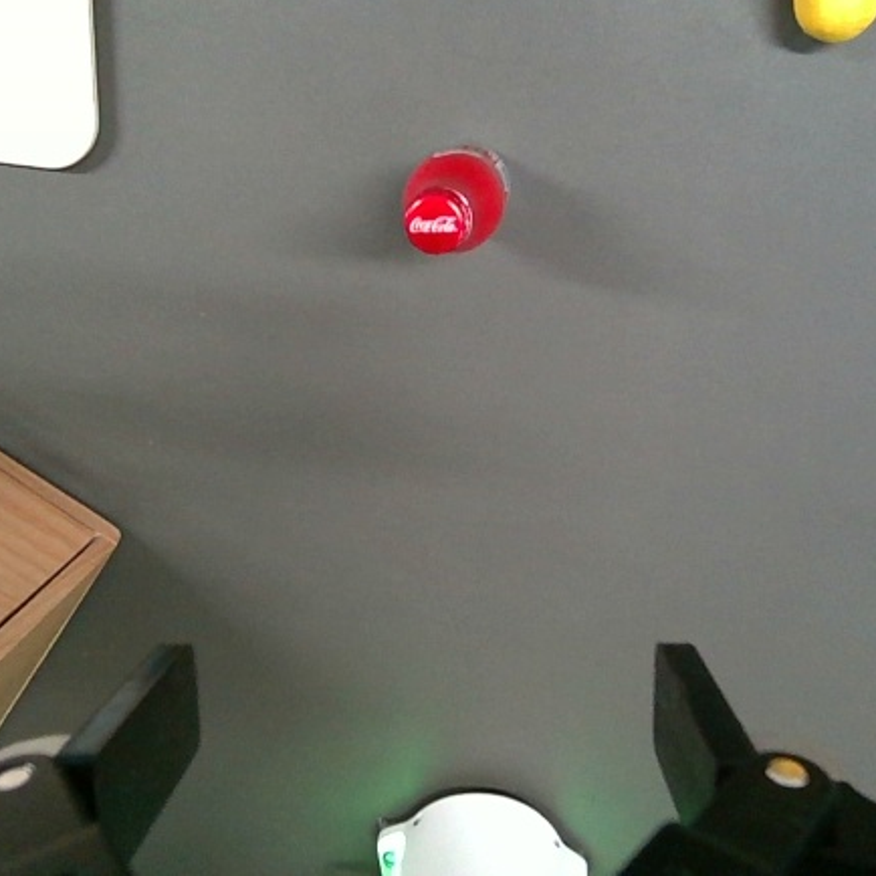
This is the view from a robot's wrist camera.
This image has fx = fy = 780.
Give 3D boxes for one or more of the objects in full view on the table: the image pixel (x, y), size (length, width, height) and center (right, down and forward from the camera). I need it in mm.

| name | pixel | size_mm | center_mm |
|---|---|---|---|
| red Coca-Cola bottle | [455, 200] | [41, 40, 184] | [14, -133, 404] |

